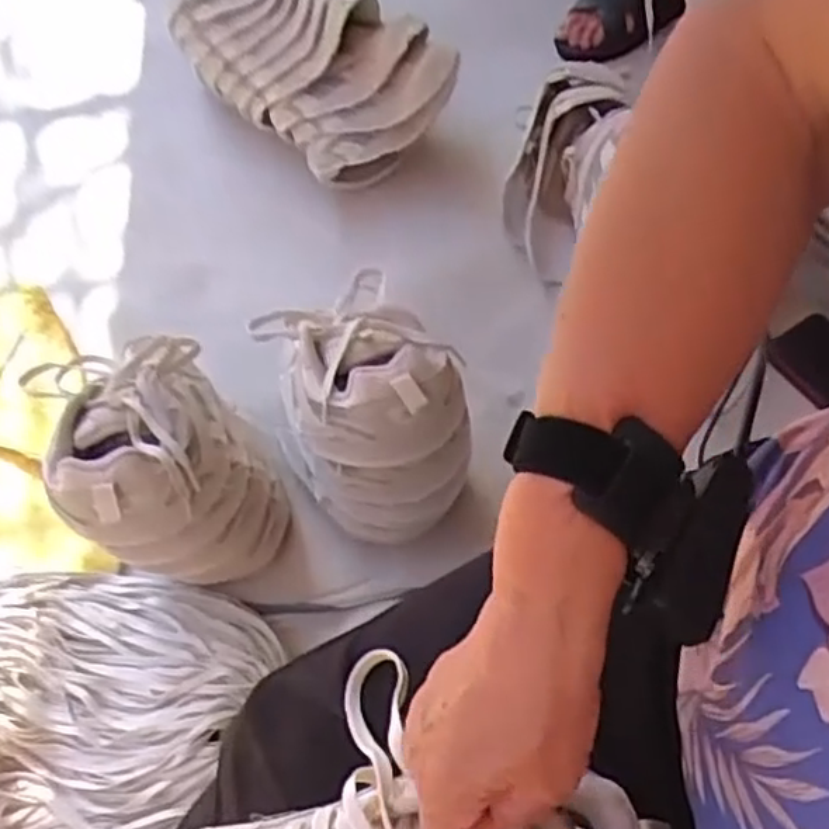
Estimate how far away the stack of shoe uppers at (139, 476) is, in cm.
77.9
